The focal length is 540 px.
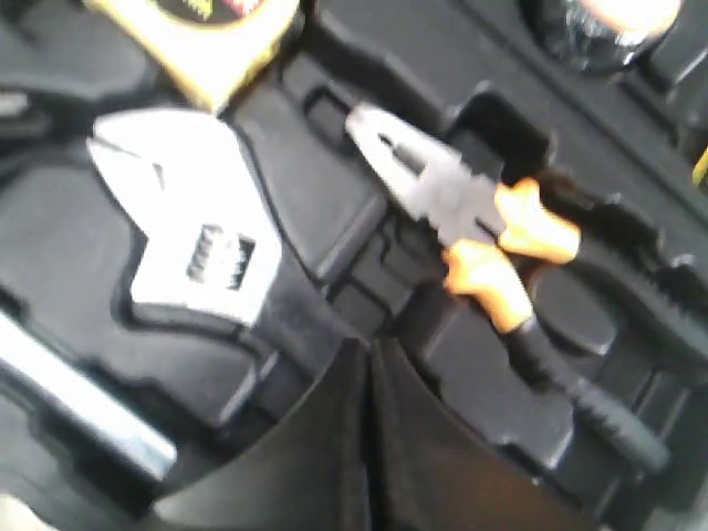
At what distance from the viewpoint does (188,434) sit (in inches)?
5.91

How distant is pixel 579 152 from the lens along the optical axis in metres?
0.187

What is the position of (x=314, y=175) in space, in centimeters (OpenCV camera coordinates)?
(-1.1, -2.0, 16.2)

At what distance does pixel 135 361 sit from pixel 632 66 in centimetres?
19.6

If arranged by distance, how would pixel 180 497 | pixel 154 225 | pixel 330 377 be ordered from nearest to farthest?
pixel 180 497
pixel 330 377
pixel 154 225

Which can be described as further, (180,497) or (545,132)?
(545,132)

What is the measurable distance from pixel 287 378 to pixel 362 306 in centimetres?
3.2

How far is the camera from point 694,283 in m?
0.196

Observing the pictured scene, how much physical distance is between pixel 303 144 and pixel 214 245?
0.040 metres

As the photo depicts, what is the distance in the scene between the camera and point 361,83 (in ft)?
0.559

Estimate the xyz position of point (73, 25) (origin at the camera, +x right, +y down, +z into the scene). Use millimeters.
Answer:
(-74, -58, 146)

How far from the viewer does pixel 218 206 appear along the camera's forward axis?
15.4cm

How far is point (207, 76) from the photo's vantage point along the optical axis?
14.8cm

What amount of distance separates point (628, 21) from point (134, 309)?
0.609ft

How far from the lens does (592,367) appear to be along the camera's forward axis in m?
0.191

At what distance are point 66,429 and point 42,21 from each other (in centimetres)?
10.7

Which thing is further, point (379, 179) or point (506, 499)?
point (379, 179)

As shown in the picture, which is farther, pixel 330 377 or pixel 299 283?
pixel 299 283

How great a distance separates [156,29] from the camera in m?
0.147

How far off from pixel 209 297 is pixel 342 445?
0.087 metres

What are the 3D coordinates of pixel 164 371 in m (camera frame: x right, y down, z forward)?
(-0.050, 0.034, 0.146)

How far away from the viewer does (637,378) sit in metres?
0.196

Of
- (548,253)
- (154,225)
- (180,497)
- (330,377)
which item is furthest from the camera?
(548,253)
